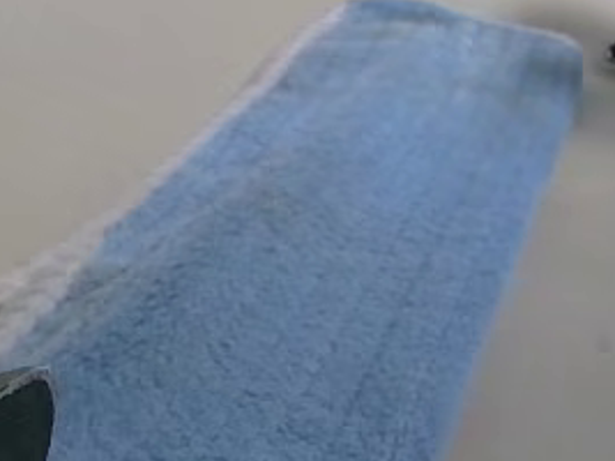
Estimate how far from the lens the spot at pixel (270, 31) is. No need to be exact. 15 inches
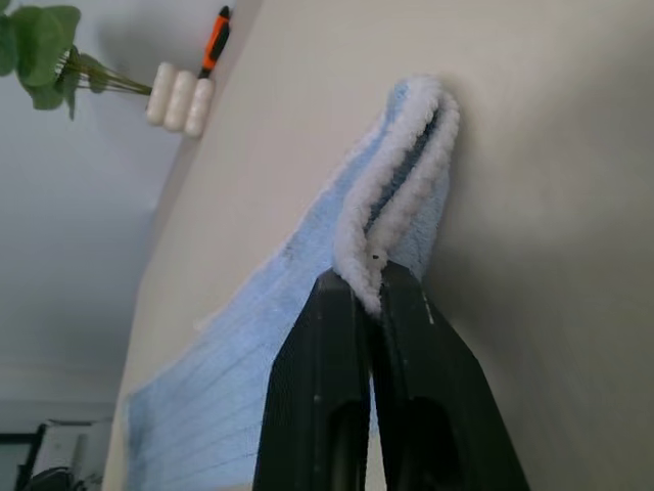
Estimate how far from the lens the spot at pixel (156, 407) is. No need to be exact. 14 inches
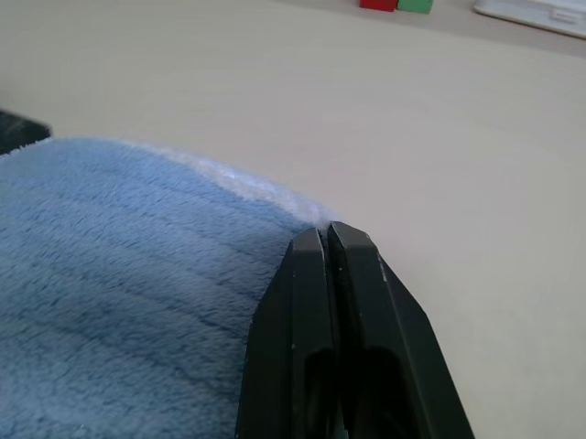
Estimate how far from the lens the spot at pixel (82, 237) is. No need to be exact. 3 inches
